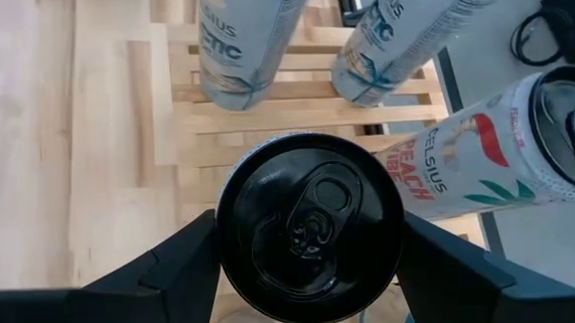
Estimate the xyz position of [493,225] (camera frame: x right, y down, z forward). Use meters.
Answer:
(0.964, 0.301, 1.539)

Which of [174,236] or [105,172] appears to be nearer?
[174,236]

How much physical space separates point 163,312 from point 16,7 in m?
0.518

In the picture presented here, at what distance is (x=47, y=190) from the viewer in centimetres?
35.9

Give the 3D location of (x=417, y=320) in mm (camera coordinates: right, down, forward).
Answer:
(35, 42, 87)

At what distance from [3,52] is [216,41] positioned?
1.220ft

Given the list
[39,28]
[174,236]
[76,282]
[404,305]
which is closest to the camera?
[174,236]

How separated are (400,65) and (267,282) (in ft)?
0.623

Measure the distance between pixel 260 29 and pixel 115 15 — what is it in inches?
14.63

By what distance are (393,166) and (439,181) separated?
0.036 meters

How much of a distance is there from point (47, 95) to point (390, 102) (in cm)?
39.4

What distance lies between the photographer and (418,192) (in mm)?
187

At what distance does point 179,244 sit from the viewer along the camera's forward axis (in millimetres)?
78

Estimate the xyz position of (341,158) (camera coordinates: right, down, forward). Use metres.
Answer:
(0.016, -0.001, 0.096)

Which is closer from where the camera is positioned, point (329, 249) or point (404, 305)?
point (329, 249)

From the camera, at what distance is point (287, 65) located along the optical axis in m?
0.288

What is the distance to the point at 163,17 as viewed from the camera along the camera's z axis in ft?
1.480

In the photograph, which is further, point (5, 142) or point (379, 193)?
point (5, 142)

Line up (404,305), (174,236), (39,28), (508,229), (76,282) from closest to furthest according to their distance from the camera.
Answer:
(174,236), (404,305), (76,282), (39,28), (508,229)

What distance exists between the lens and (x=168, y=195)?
0.392 m

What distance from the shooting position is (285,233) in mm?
94

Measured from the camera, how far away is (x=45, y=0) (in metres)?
0.414

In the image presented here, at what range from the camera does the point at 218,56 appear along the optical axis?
192 millimetres
